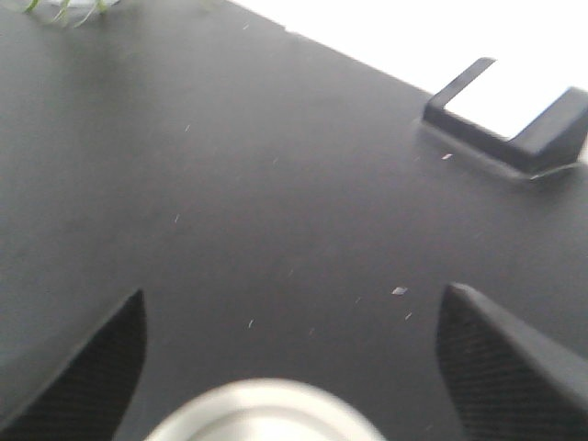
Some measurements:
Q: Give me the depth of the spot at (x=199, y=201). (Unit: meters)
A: 0.377 m
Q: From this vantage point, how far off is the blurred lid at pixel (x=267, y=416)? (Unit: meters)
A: 0.136 m
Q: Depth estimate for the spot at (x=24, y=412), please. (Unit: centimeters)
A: 6.6 cm
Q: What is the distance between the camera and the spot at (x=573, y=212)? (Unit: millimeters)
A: 396 mm
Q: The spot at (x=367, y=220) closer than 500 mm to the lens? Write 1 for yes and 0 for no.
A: 1
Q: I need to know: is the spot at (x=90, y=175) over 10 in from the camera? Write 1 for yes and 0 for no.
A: 1
